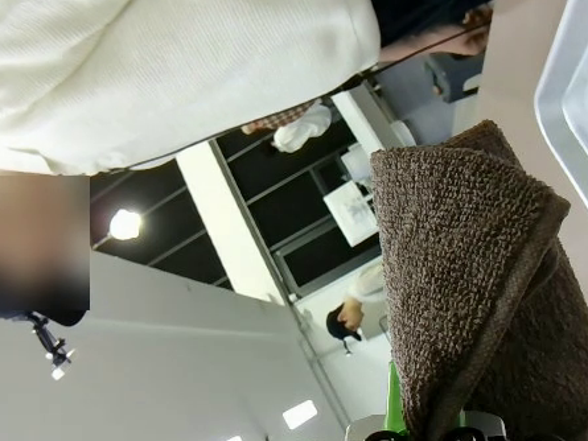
Give the range difference of pixel x=259, y=379 relative to pixel x=395, y=223. In feet, please. Digits only.

13.3

Compare the depth of pixel x=143, y=383 and pixel x=311, y=404; which is closer to the camera?

pixel x=143, y=383

Can you tell how far pixel x=481, y=308 is from the camera (feet)? Digits only.

0.3

